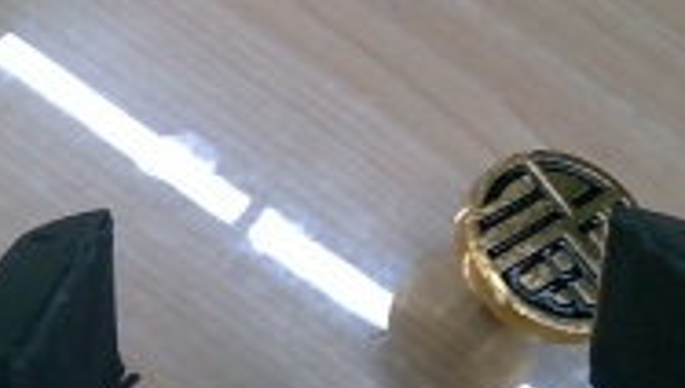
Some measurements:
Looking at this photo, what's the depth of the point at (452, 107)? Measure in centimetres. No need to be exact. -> 18
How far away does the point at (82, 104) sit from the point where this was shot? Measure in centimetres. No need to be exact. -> 15
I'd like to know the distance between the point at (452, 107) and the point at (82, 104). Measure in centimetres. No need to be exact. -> 8
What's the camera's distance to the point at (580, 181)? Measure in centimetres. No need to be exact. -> 14
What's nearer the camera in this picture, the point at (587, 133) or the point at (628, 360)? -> point at (628, 360)
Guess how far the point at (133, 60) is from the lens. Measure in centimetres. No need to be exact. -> 16
